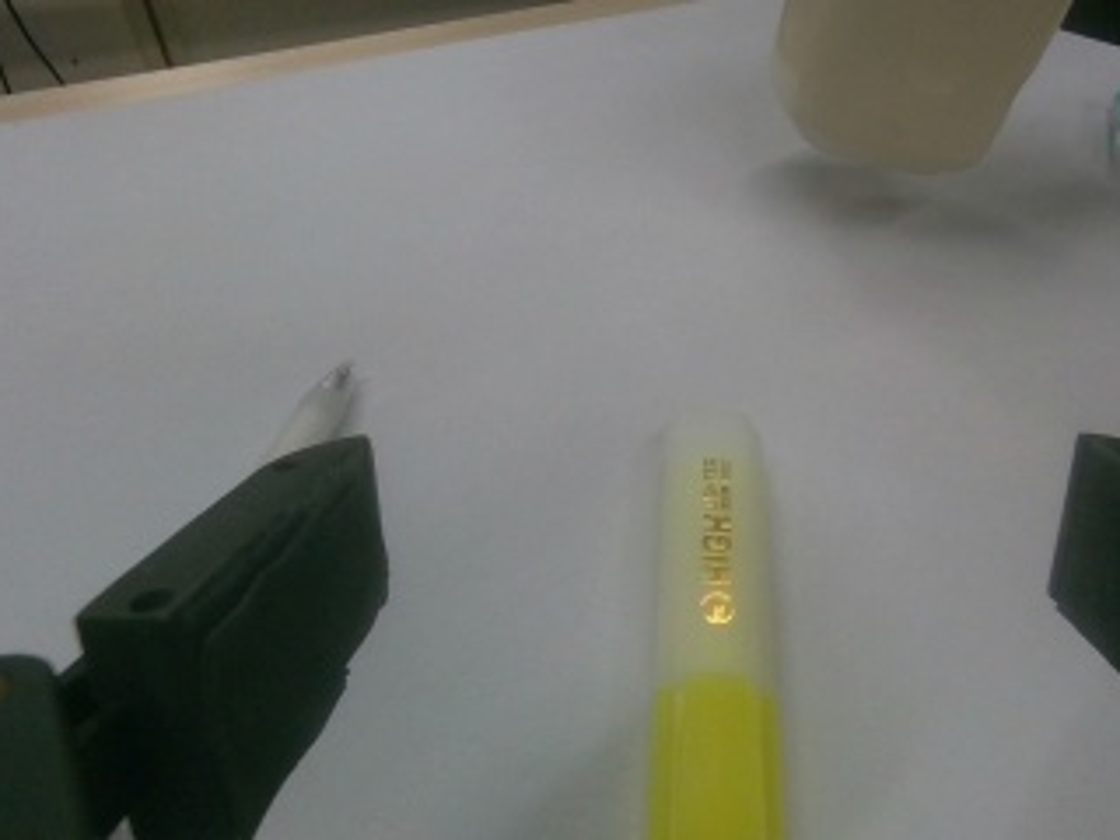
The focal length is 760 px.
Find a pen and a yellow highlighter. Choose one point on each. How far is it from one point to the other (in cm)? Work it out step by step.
Pen: pixel (316, 421), depth ≈ 20.3 cm
Yellow highlighter: pixel (712, 778), depth ≈ 13.4 cm
Gap across the image ≈ 11.8 cm
Depth gap = 20.3 - 13.4 = 6.9 cm
Straight-line distance = √(gap across the image² + depth gap²) = √(11.8² + 6.9²) = 13.7 cm
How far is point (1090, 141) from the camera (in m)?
0.39
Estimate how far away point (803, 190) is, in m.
0.33
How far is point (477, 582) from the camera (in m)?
0.18
